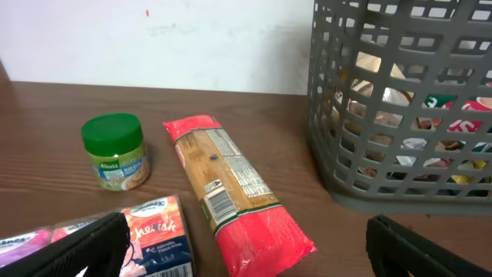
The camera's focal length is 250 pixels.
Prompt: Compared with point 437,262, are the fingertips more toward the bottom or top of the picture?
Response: Top

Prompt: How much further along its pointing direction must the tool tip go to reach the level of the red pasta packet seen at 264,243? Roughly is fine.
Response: Roughly 10 centimeters

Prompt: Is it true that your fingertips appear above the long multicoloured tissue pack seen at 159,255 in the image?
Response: Yes

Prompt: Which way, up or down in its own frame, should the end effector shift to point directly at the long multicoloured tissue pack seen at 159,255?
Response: Down

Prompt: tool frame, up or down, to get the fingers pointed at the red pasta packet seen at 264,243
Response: Down

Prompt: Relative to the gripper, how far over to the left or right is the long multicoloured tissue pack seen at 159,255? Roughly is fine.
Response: Left 7 centimeters

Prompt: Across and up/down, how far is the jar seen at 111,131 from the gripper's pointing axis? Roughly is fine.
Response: Left 16 centimeters; down 5 centimeters

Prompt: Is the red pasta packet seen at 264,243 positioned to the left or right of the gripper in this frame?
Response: Right

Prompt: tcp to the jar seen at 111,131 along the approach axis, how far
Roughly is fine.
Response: Roughly 19 centimeters

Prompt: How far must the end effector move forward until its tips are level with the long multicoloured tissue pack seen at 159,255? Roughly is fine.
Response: Roughly 7 centimeters

